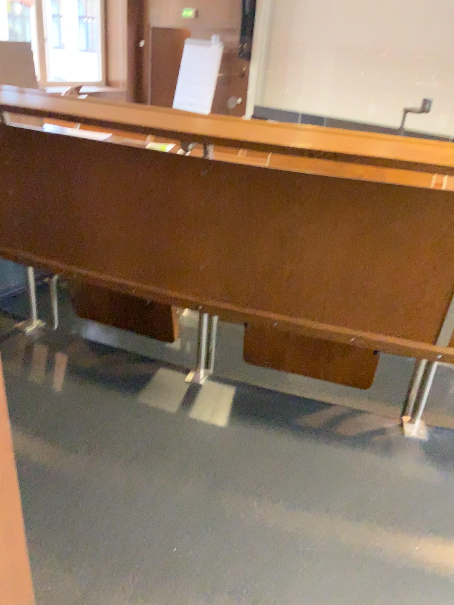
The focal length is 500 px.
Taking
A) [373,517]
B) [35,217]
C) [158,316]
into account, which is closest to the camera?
[373,517]

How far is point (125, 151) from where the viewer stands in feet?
4.20

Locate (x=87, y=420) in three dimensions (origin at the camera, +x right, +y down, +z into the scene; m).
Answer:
(-0.38, 0.35, 1.40)

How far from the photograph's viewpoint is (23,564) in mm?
743

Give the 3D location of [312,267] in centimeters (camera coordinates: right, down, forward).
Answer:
(22, -7, 129)

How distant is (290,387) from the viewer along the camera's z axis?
1790 mm

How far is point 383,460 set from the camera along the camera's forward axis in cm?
135

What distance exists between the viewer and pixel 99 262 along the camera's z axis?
1.50 metres

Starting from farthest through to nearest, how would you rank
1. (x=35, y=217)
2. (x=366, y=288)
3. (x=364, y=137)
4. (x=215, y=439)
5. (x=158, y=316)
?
(x=158, y=316)
(x=35, y=217)
(x=215, y=439)
(x=366, y=288)
(x=364, y=137)

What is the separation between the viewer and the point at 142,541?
3.41 feet

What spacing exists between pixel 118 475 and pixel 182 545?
0.26 m

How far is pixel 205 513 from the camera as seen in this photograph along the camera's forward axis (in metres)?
1.12

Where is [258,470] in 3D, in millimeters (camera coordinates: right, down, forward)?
(80, 442, 1280)

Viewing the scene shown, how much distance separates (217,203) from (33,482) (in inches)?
31.3

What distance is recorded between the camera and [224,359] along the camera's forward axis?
7.31ft

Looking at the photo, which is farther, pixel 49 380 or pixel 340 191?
pixel 49 380

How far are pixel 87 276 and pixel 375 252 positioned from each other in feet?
2.73

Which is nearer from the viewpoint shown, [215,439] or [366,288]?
[366,288]

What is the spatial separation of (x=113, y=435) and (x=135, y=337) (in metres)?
0.75

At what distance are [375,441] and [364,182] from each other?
0.73 metres

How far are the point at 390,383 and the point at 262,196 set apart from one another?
1.20 metres

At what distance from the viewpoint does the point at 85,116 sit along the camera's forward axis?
4.14 feet

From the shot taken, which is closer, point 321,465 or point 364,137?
point 364,137
